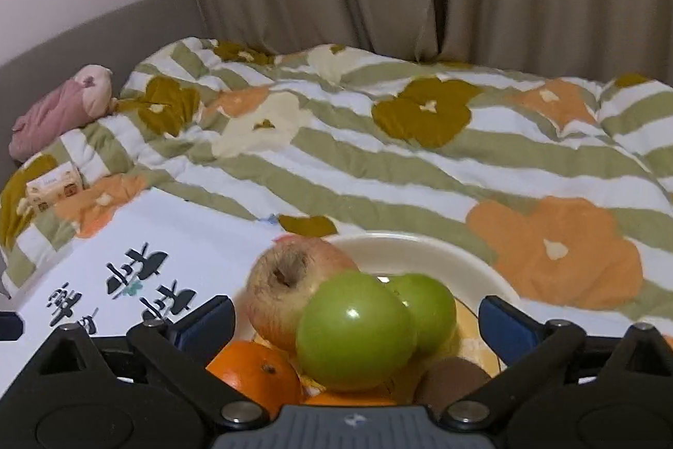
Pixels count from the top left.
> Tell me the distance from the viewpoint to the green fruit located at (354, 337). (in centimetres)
15.6
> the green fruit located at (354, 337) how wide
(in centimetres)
5.2
